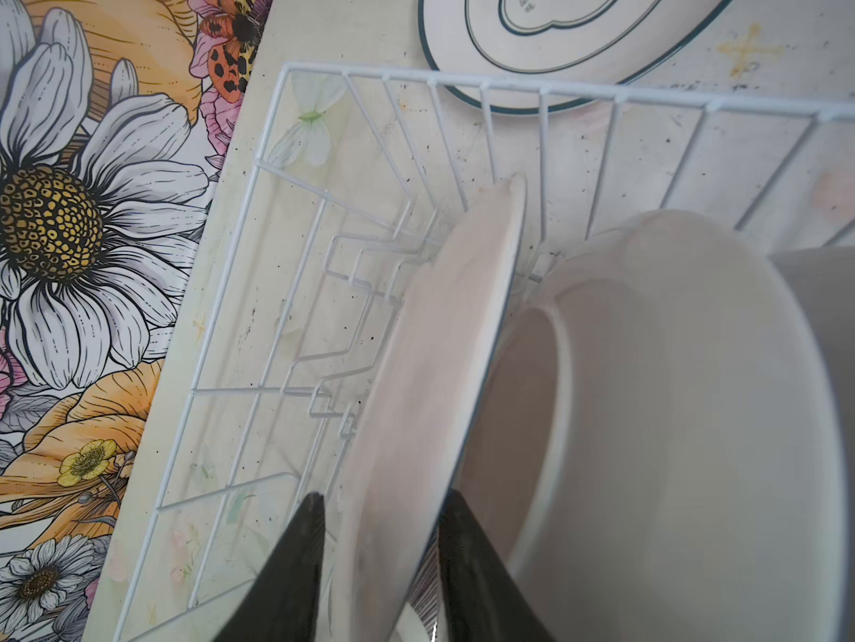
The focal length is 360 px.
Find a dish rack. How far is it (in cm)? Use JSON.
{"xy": [340, 226], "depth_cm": 32.6}
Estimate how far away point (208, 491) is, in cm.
39.5
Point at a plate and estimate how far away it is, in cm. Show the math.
Location: (590, 41)
Endpoints: (421, 41), (689, 41)
Apparent size = 689 - 421 = 268 px
Actual size ≈ 17.1 cm
Depth = focal length × actual size / apparent size = 360 × 17.1 / 268 = 23.0 cm
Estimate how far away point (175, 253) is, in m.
0.446
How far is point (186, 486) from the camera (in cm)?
41.7
